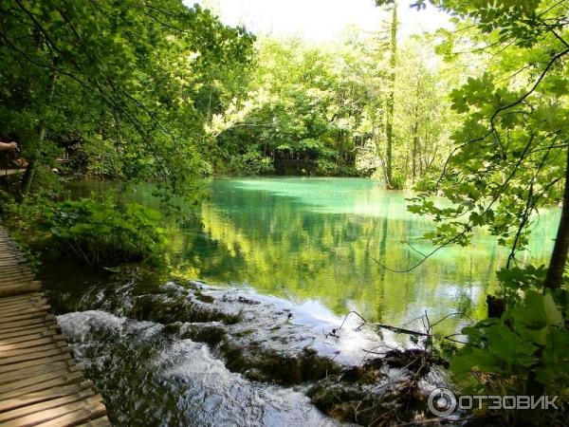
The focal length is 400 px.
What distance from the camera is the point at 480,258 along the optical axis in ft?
30.0

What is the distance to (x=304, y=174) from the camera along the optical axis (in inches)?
1614

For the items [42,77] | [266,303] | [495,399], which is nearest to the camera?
[495,399]

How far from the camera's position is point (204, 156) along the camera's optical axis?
4805mm

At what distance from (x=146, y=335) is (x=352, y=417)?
2747 mm

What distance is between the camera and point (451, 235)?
3086mm

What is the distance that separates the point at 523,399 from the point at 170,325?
3.91 metres

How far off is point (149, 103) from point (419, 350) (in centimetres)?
377

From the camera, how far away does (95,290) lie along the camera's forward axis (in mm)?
5934

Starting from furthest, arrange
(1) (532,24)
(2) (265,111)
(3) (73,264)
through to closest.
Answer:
(2) (265,111)
(3) (73,264)
(1) (532,24)

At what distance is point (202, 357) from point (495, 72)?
4.40m

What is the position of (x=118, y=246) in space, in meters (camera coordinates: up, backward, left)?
(-0.58, -7.04, 2.95)

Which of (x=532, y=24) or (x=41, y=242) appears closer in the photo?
(x=532, y=24)

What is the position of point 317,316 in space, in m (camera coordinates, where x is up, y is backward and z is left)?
(-1.45, -5.59, -0.46)

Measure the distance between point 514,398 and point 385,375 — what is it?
1281mm

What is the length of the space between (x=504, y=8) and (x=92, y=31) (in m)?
2.46

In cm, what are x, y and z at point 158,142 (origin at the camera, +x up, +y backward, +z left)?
(75, -424, 134)

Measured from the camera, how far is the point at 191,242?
33.3 ft

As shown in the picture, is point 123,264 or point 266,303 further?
point 123,264

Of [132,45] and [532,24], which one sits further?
[132,45]

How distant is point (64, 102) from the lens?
205 inches

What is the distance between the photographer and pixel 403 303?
6.23m

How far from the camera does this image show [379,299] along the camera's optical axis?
6.40 metres
